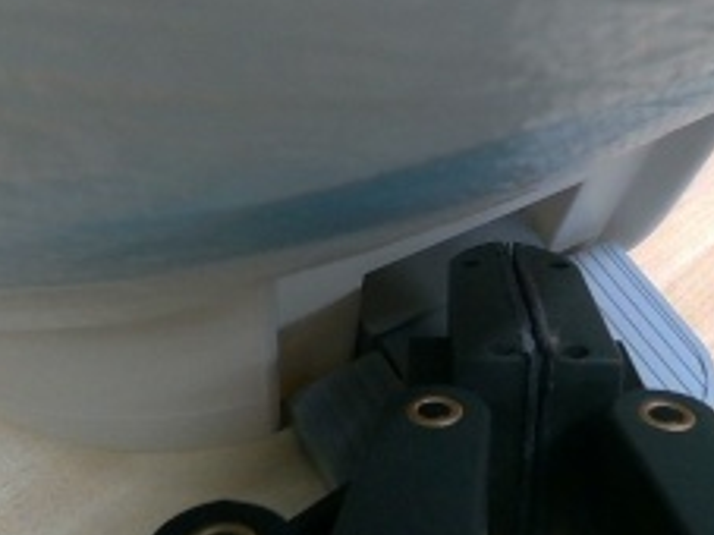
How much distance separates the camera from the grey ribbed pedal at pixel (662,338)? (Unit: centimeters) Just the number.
10.0
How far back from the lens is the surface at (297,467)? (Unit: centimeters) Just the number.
11.2
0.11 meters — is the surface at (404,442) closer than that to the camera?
yes
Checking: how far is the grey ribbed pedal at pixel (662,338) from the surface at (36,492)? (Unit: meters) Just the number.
0.098
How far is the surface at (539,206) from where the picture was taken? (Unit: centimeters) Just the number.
10.2
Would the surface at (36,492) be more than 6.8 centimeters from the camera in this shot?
yes
